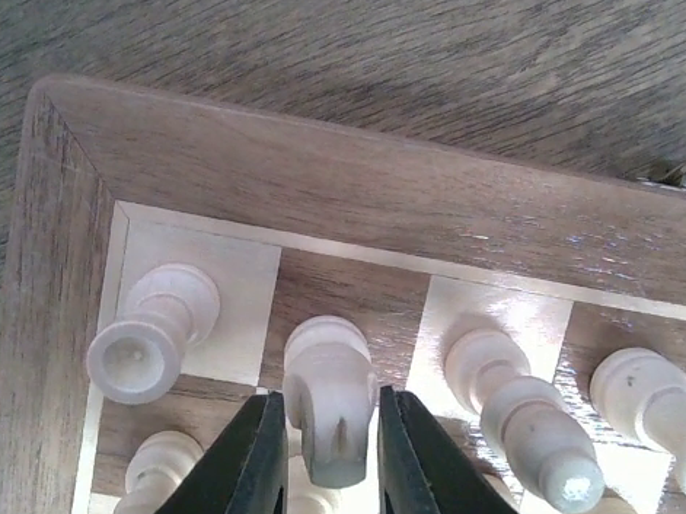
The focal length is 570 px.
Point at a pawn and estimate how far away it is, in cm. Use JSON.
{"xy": [526, 424], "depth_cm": 8.6}
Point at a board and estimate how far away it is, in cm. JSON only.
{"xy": [404, 238], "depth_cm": 11.5}
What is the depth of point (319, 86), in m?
0.134
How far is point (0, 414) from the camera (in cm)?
11.7
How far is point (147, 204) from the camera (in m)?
0.112
